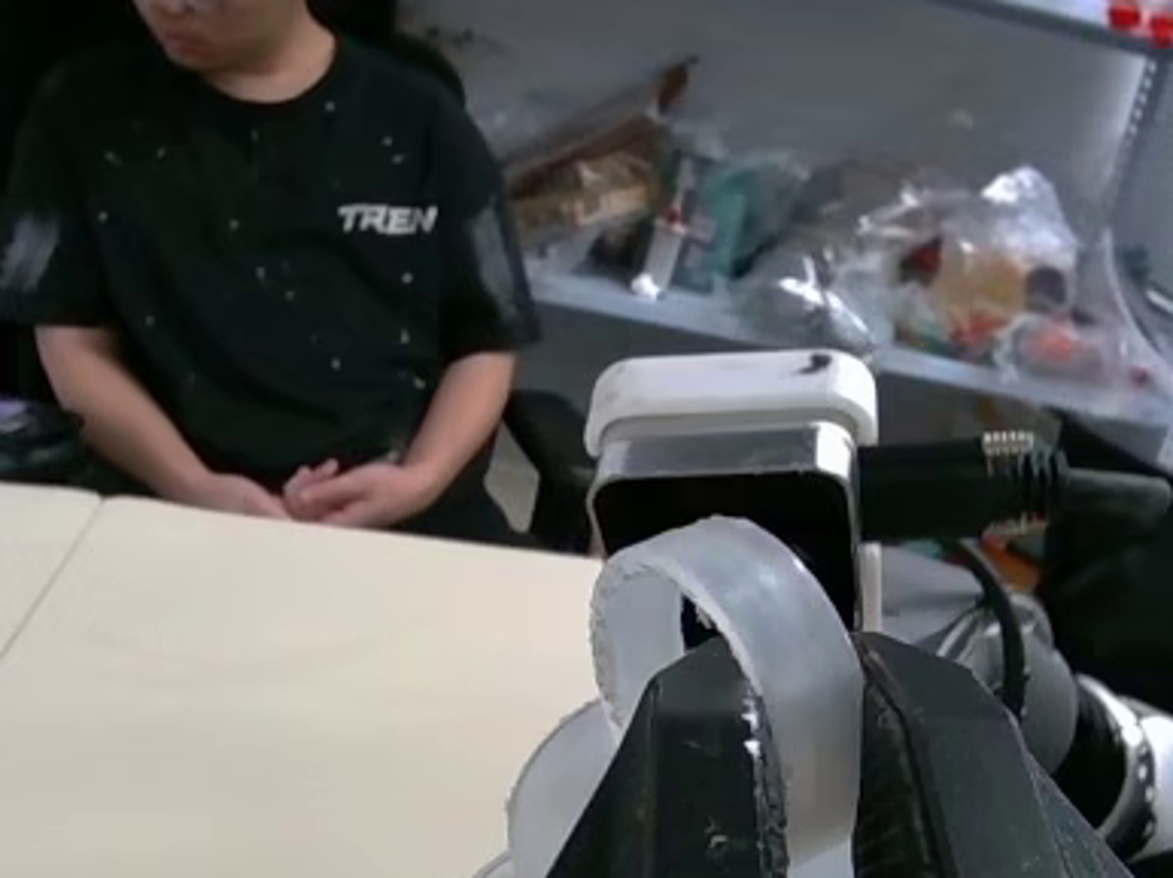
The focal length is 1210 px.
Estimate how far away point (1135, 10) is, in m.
1.331
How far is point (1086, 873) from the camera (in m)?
0.070
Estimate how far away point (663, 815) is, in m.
0.072
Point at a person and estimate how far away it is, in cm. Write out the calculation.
Pixel: (290, 253)
Endpoints: (15, 158), (504, 208)
Apparent size = sqrt((504 - 15)**2 + (208 - 158)**2) = 492 px
True size ~ 41.3 cm
Depth = focal length * true size / apparent size = 1210 * 41.3 / 492 = 101.6 cm
